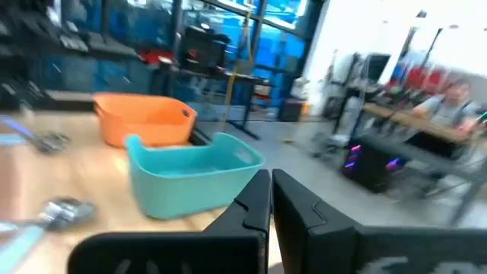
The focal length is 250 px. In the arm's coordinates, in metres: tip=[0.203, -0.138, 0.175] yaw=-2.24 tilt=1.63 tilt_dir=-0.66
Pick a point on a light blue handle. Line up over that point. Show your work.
Light blue handle: at (16, 250)
Where the gripper would land: below the image
Error right in the image ~ -0.211 m
Error up in the image ~ 0.112 m
Image right, in the arm's axes = (cos(yaw), sin(yaw)) = (cos(-2.24), sin(-2.24)) = (-0.620, -0.784)
Image up, in the arm's axes = (-sin(yaw), cos(yaw)) = (0.784, -0.620)
Move = error right * image right + error up * image up = -0.211 * (-0.620, -0.784) + 0.112 * (0.784, -0.620) = (0.219, 0.096) m
New position = tip + move = (0.203, -0.138) + (0.219, 0.096) = (0.422, -0.042) m
Length of the move = sqrt(0.219**2 + 0.096**2) = 0.239 m
Lined up already (within 0.02 m)? 0.239 >= 0.02, so no
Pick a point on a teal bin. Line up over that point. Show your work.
Teal bin: at (188, 179)
Where the gripper would land: below the image
Error right in the image ~ -0.060 m
Error up in the image ~ 0.184 m
Image right, in the arm's axes = (cos(yaw), sin(yaw)) = (cos(-2.24), sin(-2.24)) = (-0.620, -0.784)
Image up, in the arm's axes = (-sin(yaw), cos(yaw)) = (0.784, -0.620)
Move = error right * image right + error up * image up = -0.060 * (-0.620, -0.784) + 0.184 * (0.784, -0.620) = (0.181, -0.067) m
New position = tip + move = (0.203, -0.138) + (0.181, -0.067) = (0.384, -0.205) m
Length of the move = sqrt(0.181**2 + (-0.067)**2) = 0.193 m
Lined up already (within 0.02 m)? 0.193 >= 0.02, so no
